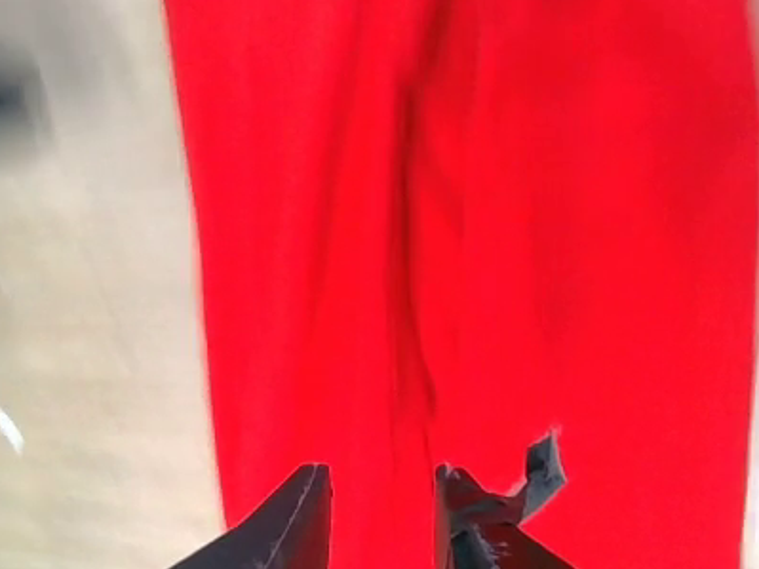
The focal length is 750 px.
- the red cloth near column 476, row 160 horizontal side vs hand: right
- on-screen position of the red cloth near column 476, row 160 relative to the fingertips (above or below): above
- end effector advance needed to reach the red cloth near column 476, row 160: 154 millimeters
